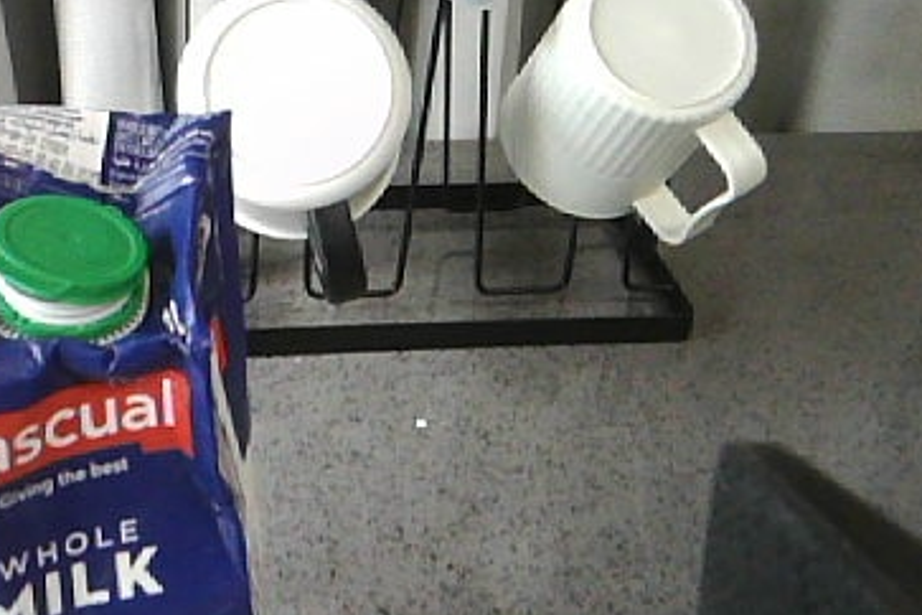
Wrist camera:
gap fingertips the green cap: 137 millimeters.
